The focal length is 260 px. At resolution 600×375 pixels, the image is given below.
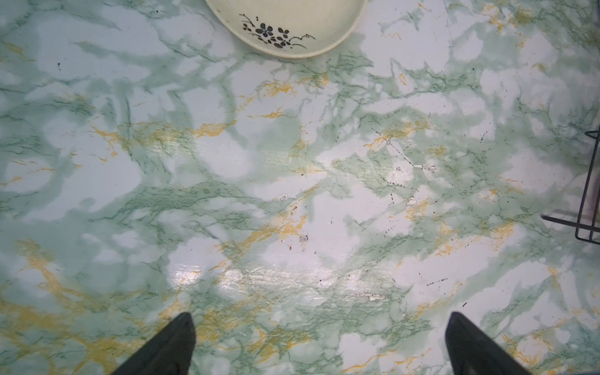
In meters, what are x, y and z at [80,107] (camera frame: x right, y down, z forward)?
(-0.170, -0.058, 0.210)

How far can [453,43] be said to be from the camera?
10.42 inches

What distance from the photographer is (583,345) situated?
1.145ft

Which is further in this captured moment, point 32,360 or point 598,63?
point 598,63

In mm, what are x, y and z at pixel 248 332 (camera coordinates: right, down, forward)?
(-48, 130, 253)

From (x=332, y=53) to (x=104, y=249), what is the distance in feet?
0.84

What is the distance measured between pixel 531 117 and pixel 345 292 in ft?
0.97

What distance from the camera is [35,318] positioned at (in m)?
0.22

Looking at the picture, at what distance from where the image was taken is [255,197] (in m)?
0.24

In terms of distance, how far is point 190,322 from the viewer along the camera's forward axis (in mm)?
101

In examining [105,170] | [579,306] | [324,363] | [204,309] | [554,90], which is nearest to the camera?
[105,170]

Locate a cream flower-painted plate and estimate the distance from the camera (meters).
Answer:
(285,3), 0.228 meters

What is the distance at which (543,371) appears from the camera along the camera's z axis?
1.108ft

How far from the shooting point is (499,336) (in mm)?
316

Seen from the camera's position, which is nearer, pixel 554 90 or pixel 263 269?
pixel 263 269

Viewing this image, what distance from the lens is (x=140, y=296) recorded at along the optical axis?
232mm

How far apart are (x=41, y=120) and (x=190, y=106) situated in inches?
4.17

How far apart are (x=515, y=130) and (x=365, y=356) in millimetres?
300
